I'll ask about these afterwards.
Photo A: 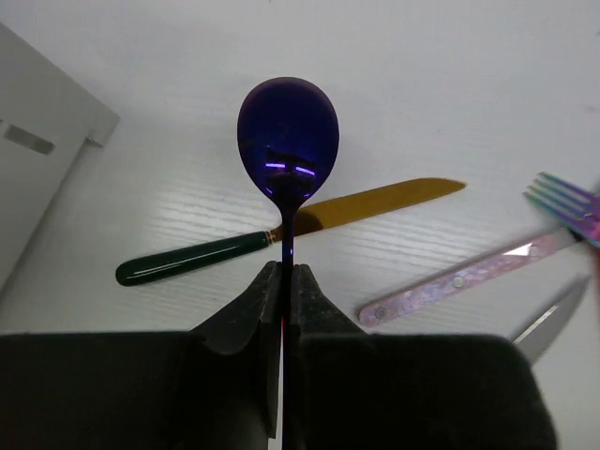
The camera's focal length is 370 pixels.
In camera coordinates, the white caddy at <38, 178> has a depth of 16.7 centimeters.
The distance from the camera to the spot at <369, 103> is 21.3 centimeters.
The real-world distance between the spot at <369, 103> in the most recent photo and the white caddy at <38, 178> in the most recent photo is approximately 17.4 centimeters.
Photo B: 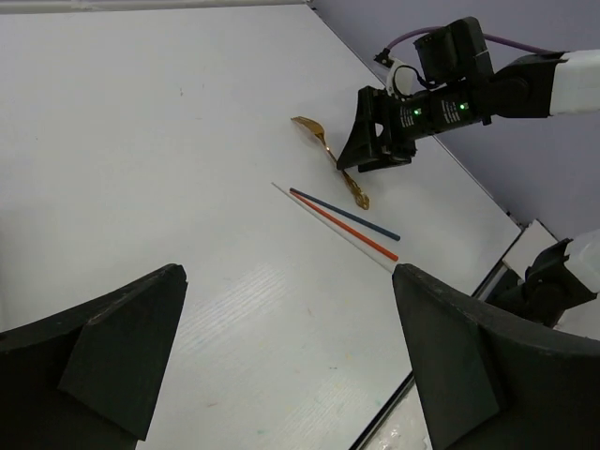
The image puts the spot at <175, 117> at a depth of 51.1 centimeters.
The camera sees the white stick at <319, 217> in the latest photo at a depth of 52.5 centimeters.
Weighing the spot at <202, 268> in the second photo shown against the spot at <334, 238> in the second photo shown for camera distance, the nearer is the spot at <202, 268> in the second photo shown.
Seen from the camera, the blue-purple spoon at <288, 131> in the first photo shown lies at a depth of 13.8 centimeters.
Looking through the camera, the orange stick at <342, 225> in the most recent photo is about 53.3 centimeters away.
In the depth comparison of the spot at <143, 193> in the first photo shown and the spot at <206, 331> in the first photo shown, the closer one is the spot at <206, 331> in the first photo shown.
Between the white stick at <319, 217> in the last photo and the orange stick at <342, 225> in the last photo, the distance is 3.7 centimeters.
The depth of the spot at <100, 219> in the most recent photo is 39.5 centimeters.
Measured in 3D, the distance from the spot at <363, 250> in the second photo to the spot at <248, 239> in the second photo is 16.9 centimeters.
